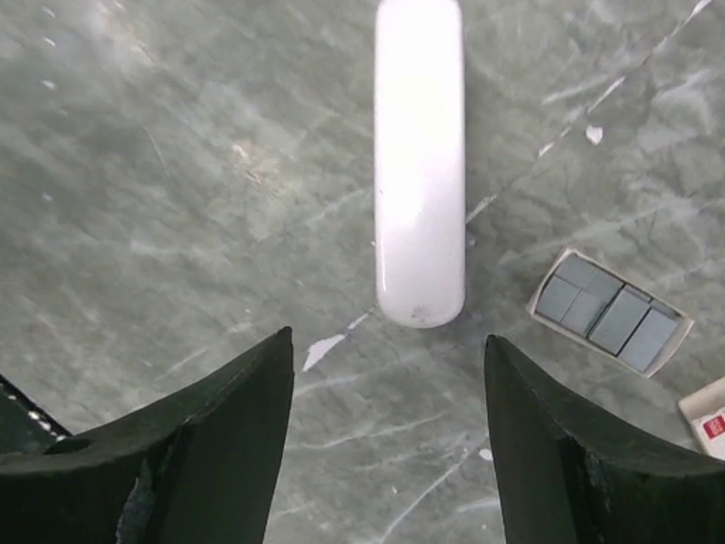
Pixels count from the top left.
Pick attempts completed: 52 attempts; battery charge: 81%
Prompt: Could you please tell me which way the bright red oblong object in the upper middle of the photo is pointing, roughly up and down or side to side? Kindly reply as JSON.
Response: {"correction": "The oblong object in the upper middle is white, not bright red.", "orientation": "roughly up and down"}

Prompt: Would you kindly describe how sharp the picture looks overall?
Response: Somewhat soft and slightly blurry

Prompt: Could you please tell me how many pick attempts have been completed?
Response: 52 pick attempts have been completed.

Prompt: how far away is the spot at (12, 92) from the camera in this shot
(in cm)
Response: approximately 22.6 centimetres

Prompt: What depth would a depth sensor at the camera report for the staples at pixel (611, 311) in cm?
Response: approximately 21.0 centimetres

Prompt: How far into the scene is the spot at pixel (420, 153), counting from the camera in cm?
Response: approximately 16.5 centimetres

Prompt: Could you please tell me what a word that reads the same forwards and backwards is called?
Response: A palindrome

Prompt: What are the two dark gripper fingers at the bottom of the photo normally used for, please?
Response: Grasping and holding objects

Prompt: Okay, the spot at (17, 500) versus the spot at (701, 410): which one's closer to the camera?
Response: the spot at (17, 500)

